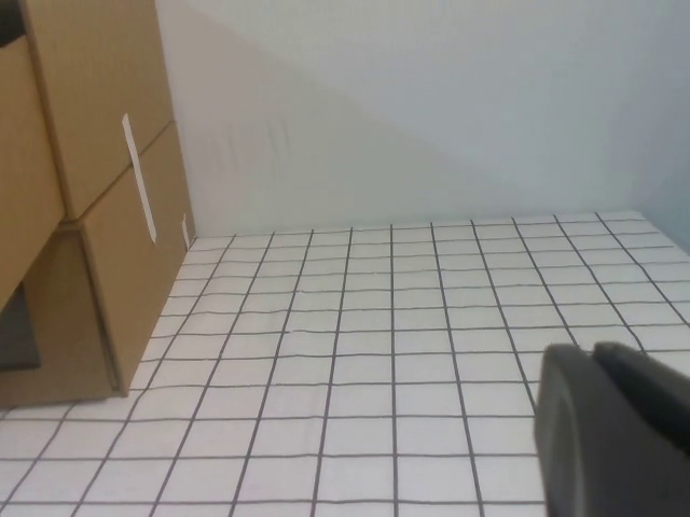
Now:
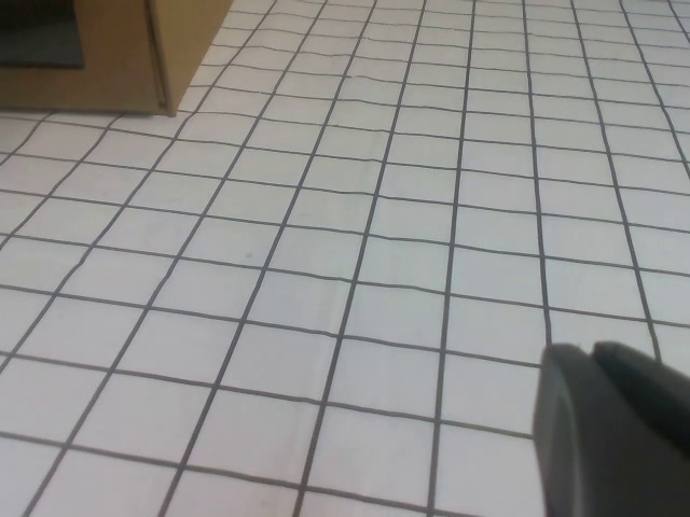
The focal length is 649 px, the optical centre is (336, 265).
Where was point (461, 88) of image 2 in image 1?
[389, 331]
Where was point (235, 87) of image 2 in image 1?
[183, 357]
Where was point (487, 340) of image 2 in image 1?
out of view
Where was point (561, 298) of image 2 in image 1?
out of view
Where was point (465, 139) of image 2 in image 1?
[396, 383]
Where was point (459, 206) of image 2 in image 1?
[398, 455]
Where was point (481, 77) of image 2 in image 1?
[404, 317]
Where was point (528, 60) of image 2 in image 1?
[444, 296]
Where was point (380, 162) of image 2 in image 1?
[321, 417]
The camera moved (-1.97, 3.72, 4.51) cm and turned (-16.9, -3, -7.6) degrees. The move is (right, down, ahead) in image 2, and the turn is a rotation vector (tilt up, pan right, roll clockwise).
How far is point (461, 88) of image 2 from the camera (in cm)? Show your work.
Match in image 1: (389, 331)
Lens distortion: small
Without the rotation = (389, 331) rotated by (16.9, 3, 7.6) degrees = (428, 147)
Parallax in y = 147 − 88 = 59 px
Pixels from centre = 147 − 265 = -118 px
Depth = (focal length × move down − pixels from centre × move ahead) ÷ parallax = (649 × 3.72 − (-118) × 4.51) ÷ 59 = (2414.28 − (-532.18)) ÷ 59 = 2946.46 ÷ 59 = 49.9 cm
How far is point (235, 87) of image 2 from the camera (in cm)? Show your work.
Match in image 1: (183, 357)
Lens distortion: small
Without the rotation = (183, 357) rotated by (16.9, 3, 7.6) degrees = (220, 146)
Parallax in y = 146 − 87 = 59 px
Pixels from centre = 146 − 265 = -119 px
Depth = (focal length × move down − pixels from centre × move ahead) ÷ parallax = (649 × 3.72 − (-119) × 4.51) ÷ 59 = (2414.28 − (-536.69)) ÷ 59 = 2950.97 ÷ 59 = 50.0 cm
